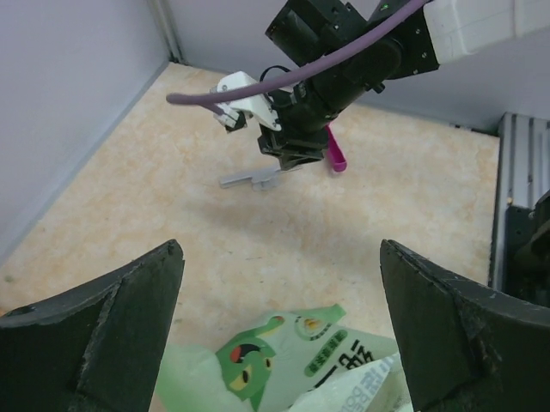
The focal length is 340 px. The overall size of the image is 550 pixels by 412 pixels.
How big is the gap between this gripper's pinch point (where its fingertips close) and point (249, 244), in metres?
0.38

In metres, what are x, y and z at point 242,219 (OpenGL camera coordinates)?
(-0.060, -0.021, -0.548)

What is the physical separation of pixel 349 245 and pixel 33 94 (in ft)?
1.82

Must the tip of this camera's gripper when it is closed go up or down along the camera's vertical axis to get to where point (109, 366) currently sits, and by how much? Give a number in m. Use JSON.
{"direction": "down", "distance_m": 0.023}

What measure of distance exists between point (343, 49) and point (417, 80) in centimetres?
44.1

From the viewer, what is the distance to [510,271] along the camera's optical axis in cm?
47.2

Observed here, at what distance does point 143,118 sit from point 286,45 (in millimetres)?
447

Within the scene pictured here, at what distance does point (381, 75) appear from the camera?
302 mm

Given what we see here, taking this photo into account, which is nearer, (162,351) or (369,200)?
(162,351)

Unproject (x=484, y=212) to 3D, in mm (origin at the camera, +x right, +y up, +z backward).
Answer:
(329, -9, -535)

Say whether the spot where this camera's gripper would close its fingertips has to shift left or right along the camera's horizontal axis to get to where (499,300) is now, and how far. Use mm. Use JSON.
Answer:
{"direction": "right", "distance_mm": 53}

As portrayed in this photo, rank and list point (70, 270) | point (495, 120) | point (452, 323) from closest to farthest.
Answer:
point (452, 323) → point (70, 270) → point (495, 120)

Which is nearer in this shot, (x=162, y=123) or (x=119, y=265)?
(x=119, y=265)

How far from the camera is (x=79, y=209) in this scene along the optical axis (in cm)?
57.2

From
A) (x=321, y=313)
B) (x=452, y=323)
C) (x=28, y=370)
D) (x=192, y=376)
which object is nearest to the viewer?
(x=28, y=370)

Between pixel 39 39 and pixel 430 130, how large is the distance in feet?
2.22

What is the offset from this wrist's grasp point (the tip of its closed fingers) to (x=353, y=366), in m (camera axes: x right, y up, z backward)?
(0.065, -0.122, -0.147)

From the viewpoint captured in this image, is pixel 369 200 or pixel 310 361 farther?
pixel 369 200

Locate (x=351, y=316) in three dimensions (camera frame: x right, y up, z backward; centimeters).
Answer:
(9.9, -15.2, -46.2)

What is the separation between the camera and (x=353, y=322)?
0.46 m

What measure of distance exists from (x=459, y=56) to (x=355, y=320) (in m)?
0.34

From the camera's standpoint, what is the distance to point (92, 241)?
1.767 feet

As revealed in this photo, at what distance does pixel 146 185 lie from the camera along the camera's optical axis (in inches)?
23.25

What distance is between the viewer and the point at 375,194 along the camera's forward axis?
0.56 m

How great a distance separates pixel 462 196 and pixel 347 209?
0.19 m

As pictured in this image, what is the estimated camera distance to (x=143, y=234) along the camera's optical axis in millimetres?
541

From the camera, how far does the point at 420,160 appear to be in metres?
0.59
